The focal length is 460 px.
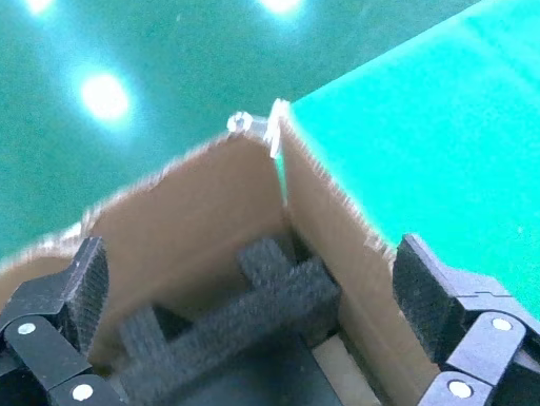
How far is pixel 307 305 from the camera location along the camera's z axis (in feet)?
1.278

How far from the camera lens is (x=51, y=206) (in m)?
0.497

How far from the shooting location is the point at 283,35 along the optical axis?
0.553m

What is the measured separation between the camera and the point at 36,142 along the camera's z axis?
52.7cm

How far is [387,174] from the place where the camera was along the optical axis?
486mm

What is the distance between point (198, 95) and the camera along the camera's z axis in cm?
53.3

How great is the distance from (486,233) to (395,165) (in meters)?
0.108

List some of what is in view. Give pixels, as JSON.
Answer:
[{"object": "carton", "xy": [195, 207]}]

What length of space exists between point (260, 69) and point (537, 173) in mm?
306

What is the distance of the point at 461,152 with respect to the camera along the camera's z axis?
1.605 feet

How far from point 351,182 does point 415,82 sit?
0.445 ft

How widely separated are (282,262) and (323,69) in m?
0.240

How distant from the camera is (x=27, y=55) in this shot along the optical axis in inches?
22.43

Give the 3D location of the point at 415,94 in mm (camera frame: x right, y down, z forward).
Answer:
(153, -115, 516)

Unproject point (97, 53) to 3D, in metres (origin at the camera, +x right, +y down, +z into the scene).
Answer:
(-0.217, -0.188, 0.564)
